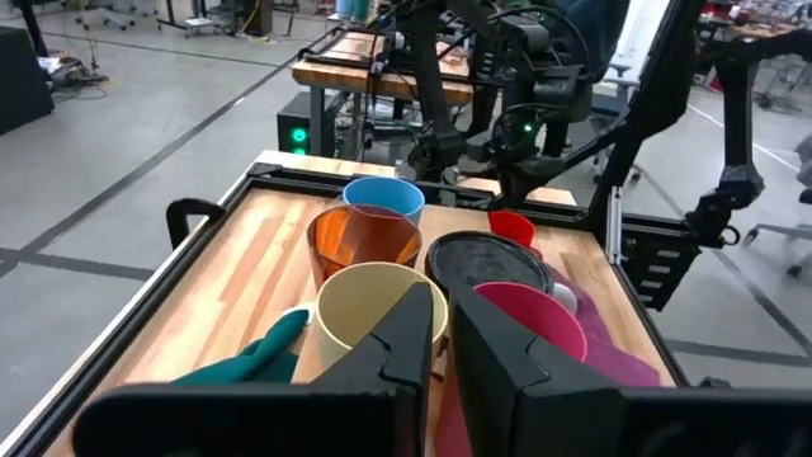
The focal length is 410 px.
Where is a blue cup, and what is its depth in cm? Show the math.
Location: (390, 192)
Endpoints: (350, 184), (422, 206)
Apparent span = sqrt((422 - 350)**2 + (206 - 184)**2) = 75 px
True span ~ 7.6 cm
Distance from the camera = focal length * true span / apparent span = 410 * 7.6 / 75 = 41.5 cm
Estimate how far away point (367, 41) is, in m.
2.25
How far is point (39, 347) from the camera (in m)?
1.46
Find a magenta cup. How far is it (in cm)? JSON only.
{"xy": [525, 304], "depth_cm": 26.1}
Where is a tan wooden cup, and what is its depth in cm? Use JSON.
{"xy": [362, 291], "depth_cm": 26.8}
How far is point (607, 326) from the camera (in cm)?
64.4
